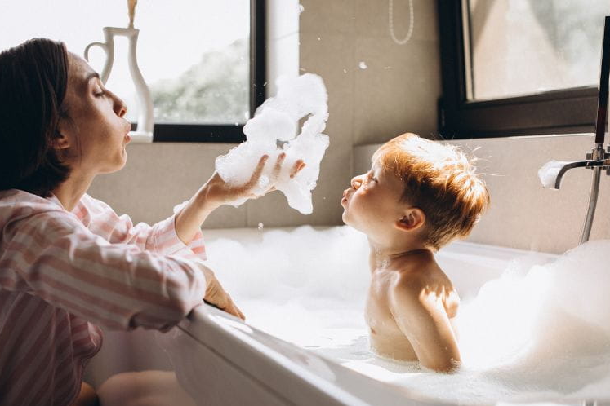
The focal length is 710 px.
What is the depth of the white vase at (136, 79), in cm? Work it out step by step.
Endpoints: (111, 26), (133, 142)
Actual size ~ 37.1 cm
Size in pixels = sqrt((133 - 111)**2 + (142 - 26)**2) = 118 px
Depth = focal length * actual size / size in pixels = 710 * 37.1 / 118 = 223.2 cm
